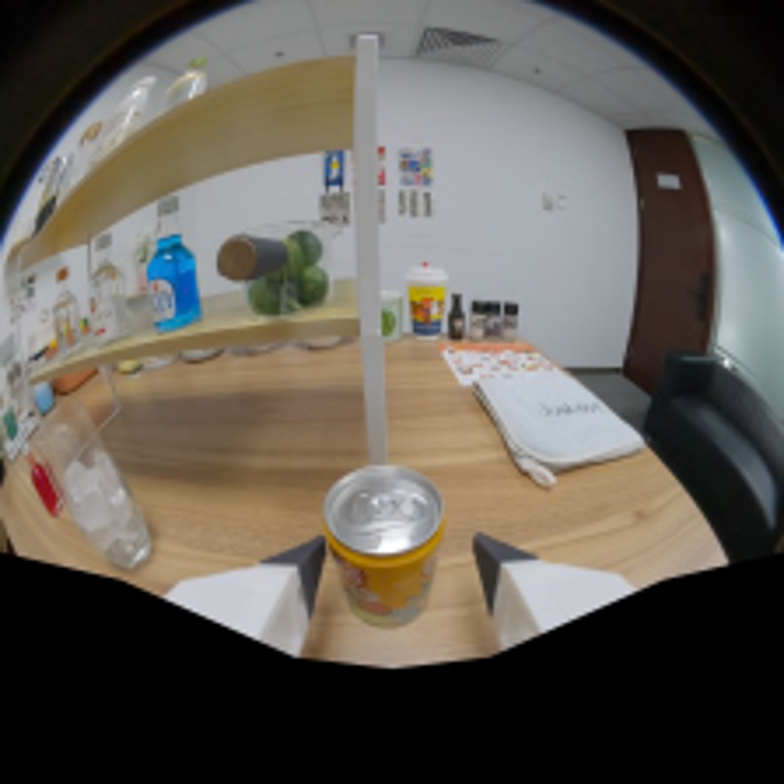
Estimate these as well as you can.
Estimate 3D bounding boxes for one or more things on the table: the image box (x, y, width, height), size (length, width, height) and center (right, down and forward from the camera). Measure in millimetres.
1. yellow beverage can: [326, 466, 118, 160]; [51, 49, 94]; [-3, 92, 145] mm

